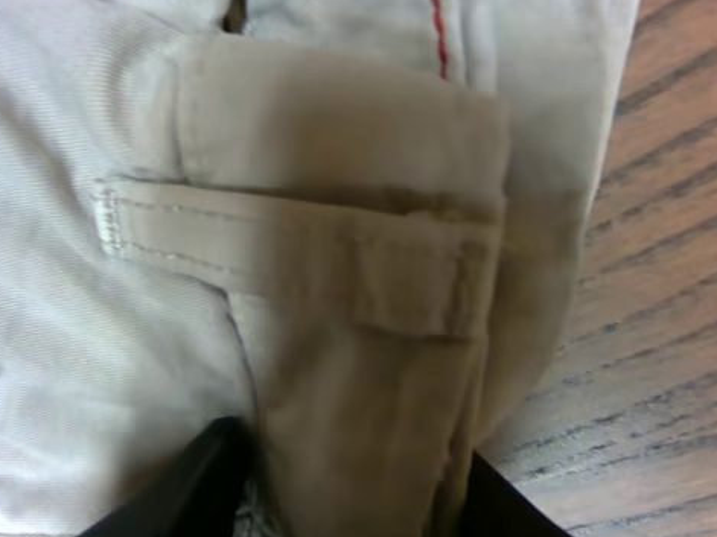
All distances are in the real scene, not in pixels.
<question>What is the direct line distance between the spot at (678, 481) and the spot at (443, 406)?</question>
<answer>Roughly 4.6 centimetres.</answer>
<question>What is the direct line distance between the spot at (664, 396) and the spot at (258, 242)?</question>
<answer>Roughly 7.7 centimetres.</answer>
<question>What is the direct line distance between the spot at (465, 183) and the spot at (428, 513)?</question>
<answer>Roughly 5.5 centimetres.</answer>
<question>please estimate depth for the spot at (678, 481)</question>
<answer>Roughly 9.3 centimetres.</answer>
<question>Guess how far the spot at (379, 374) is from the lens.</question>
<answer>Roughly 8.8 centimetres.</answer>
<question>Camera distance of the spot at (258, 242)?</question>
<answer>Roughly 8.6 centimetres.</answer>
